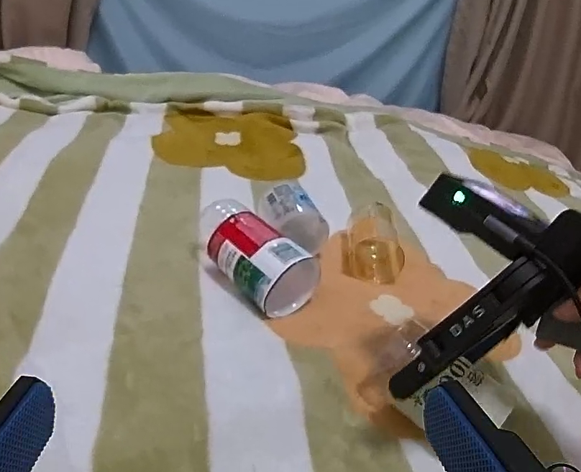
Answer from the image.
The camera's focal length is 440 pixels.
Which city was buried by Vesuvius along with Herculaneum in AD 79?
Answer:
Pompeii was buried by the eruption of Vesuvius in AD 79.
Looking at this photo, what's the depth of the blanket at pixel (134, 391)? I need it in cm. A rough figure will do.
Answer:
Around 29 centimeters.
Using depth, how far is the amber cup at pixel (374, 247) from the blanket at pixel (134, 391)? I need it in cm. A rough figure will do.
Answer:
Best guess: 29 centimeters.
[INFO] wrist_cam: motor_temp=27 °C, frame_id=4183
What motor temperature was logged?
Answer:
27 °C
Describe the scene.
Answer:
Several small clear and amber containers, some with printed labels, sit on a green-and-white striped cloth with large flower patterns. A black device with a small green light reaches in from the right, next to a container with a pale label. Blue and brown fabric hangs in the background.
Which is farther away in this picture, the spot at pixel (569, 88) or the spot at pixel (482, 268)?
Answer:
The spot at pixel (569, 88), it's more distant.
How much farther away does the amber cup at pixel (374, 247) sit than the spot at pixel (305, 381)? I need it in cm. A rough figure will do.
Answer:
The amber cup at pixel (374, 247) is 14 centimeters farther back.
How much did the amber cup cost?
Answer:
I can't tell the amber cup's price from a photo.
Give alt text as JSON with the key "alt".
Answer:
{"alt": "Small labelled containers and an amber cup on a striped, flowered cloth, with a black device reaching in from the right"}
